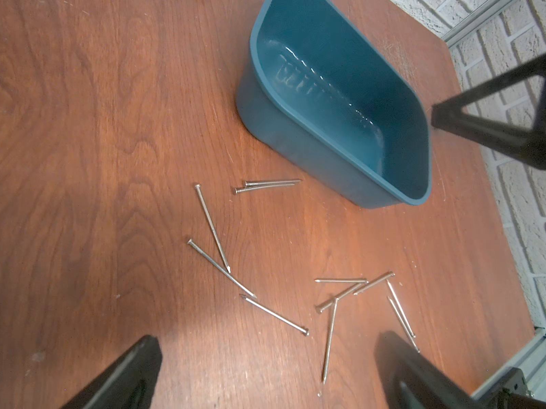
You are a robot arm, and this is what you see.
Query: From this vantage point, how far off is the box located at (267, 116) in centimetres?
Result: 20.2
Query: Where along the depth axis is the nails located at (340, 296), counting from the camera in centimetres?
Result: 24.4
Query: Can you tell how far the point at (28, 365) is from the camera in centimetres?
Result: 12.5
Query: Any idea how far the box located at (267, 116) is from the counter located at (54, 141) in centimetres?
Result: 15.5
Query: Which of the point at (275, 29) or the counter located at (54, 141) is the shorter distance from the camera?
Result: counter located at (54, 141)
